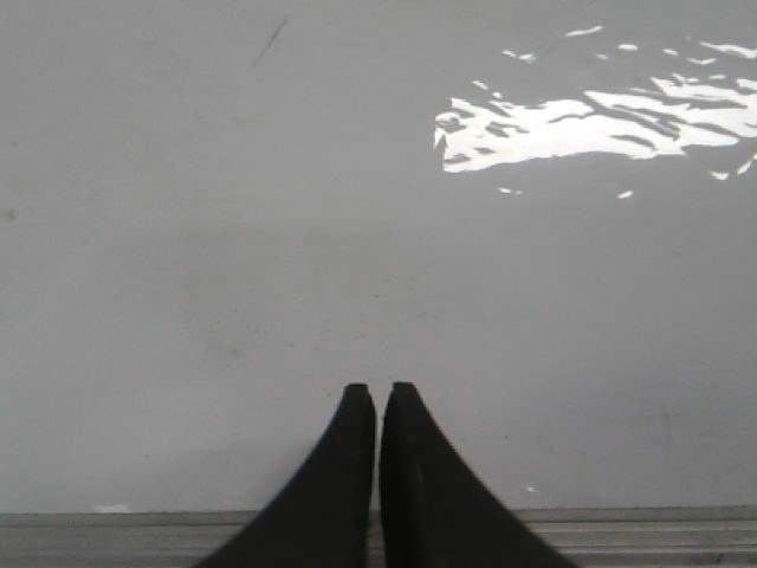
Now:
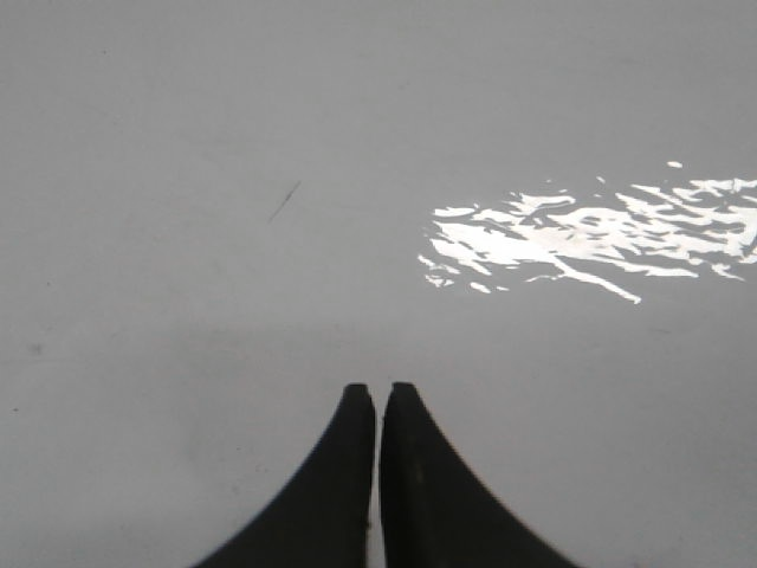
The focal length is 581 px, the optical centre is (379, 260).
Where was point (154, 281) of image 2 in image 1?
[130, 137]
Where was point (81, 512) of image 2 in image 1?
[74, 380]
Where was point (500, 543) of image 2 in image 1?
on the gripper
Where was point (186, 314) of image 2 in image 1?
[168, 172]
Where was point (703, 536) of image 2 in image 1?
[739, 387]
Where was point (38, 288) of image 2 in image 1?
[5, 149]
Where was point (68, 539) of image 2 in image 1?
[62, 406]
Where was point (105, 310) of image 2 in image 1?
[80, 171]
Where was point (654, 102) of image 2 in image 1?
out of view
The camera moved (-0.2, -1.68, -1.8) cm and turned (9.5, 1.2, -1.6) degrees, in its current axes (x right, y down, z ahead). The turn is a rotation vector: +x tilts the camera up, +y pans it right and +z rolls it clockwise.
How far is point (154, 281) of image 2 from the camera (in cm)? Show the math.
In image 1: (130, 137)
Lens distortion: small
Corrected for the turn = (130, 137) rotated by (-9.5, -1.2, 1.6) degrees = (123, 228)
Disparity in y = 228 - 281 = -53 px
Pixels from centre = 228 - 260 = -32 px
Depth = (focal length * move down - pixels from centre * move ahead) / disparity = (581 * (-1.68) - (-32) * (-1.8)) / (-53) = (-976.08 - 57.6) / (-53) = -1033.68 / (-53) = 19.5 cm
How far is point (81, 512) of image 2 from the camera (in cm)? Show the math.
In image 1: (74, 380)
Lens distortion: small
Corrected for the turn = (74, 380) rotated by (-9.5, -1.2, 1.6) degrees = (38, 478)
Disparity in x = 38 - 81 = -43 px
Pixels from centre = 38 - 379 = -341 px
Depth = (focal length * move right - pixels from centre * move ahead) / disparity = (581 * (-0.2) - (-341) * (-1.8)) / (-43) = (-116.2 - 613.8) / (-43) = -730 / (-43) = 17.0 cm
